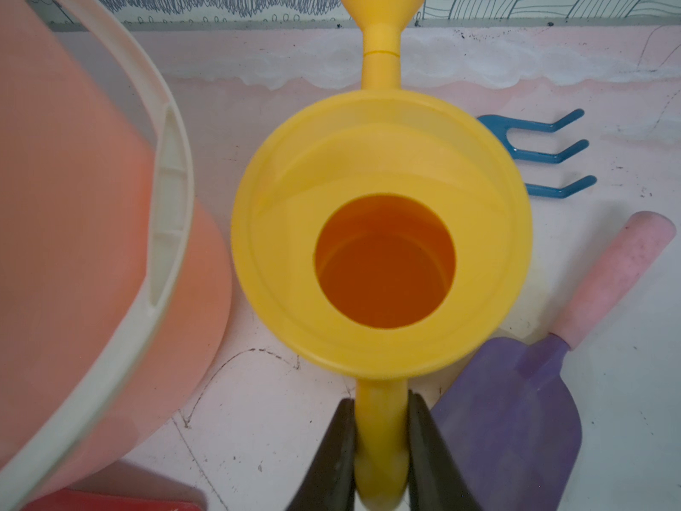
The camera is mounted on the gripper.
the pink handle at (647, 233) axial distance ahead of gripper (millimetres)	107
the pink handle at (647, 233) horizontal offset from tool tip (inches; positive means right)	7
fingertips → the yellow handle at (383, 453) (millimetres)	14
